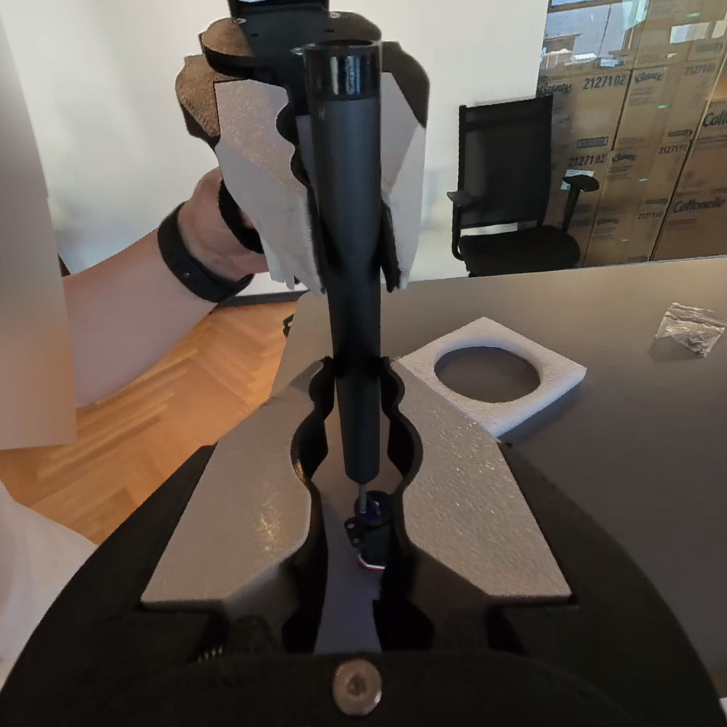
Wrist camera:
The wooden floor at (x=163, y=412) is how far from the camera? Roughly 6.6 feet
The foam square at (x=539, y=385) is how far from the camera? Roughly 1.1 feet
Pixel (x=608, y=516) is how far from the camera? Roughly 0.8 feet
